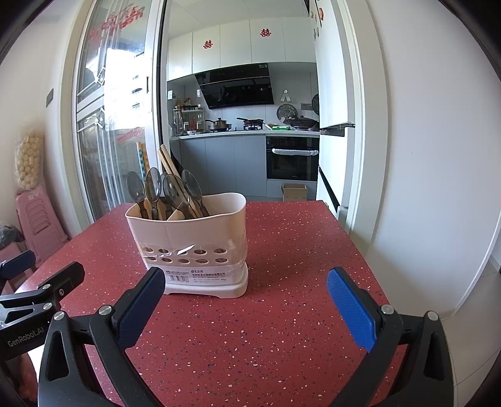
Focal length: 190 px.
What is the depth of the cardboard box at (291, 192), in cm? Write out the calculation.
Real span ≈ 24.1 cm
Edges: (282, 192), (307, 192)
Apparent span = 307 - 282 = 25 px
Depth = focal length * real span / apparent span = 190 * 24.1 / 25 = 183.2 cm
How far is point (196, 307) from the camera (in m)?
0.241
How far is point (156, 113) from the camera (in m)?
0.551
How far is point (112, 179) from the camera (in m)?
0.758
